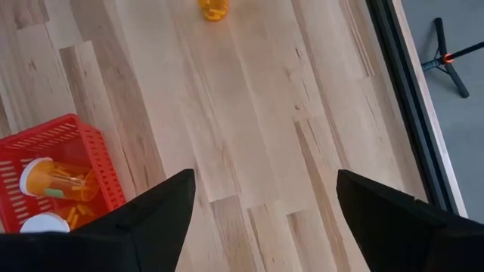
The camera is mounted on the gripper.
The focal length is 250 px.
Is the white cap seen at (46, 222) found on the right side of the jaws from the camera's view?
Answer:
No
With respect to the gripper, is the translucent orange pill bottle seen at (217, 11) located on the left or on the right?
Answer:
Left
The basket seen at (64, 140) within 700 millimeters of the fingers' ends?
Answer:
Yes
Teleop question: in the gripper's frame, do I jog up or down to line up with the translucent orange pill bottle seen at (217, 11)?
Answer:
Up
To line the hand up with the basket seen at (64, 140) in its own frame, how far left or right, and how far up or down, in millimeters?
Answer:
Left by 242 millimeters / down by 57 millimeters
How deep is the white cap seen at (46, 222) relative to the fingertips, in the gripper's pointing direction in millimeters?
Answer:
105 millimeters
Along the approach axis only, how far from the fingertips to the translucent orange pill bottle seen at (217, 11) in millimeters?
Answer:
245 millimeters
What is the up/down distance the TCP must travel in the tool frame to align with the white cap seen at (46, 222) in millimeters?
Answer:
Down by 114 millimeters
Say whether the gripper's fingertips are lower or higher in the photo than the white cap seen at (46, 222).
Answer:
Higher
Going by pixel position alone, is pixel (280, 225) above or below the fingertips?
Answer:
Below
